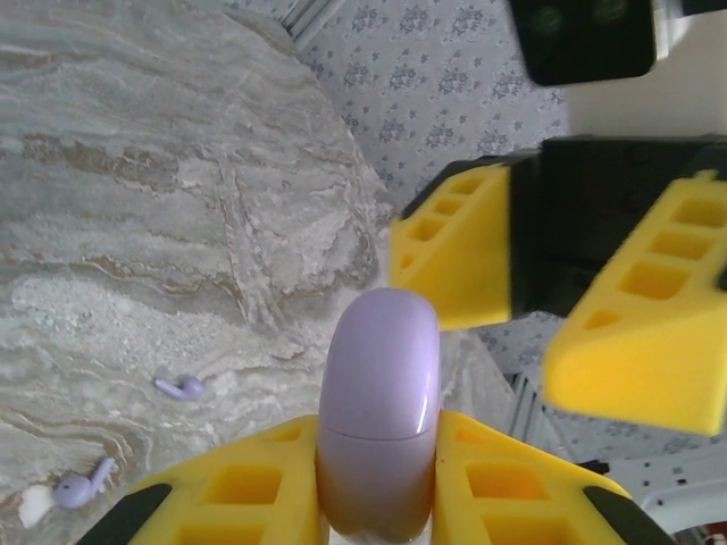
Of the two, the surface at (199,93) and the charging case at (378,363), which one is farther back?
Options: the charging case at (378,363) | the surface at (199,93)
the surface at (199,93)
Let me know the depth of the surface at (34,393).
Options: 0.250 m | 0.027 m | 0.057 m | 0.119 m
0.250 m
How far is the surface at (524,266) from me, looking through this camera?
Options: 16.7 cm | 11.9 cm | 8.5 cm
16.7 cm
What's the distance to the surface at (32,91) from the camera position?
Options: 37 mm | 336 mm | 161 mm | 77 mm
336 mm
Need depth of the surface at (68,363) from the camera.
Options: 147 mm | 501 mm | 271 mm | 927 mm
271 mm
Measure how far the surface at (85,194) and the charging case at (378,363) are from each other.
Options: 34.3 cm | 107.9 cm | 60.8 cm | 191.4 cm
34.3 cm
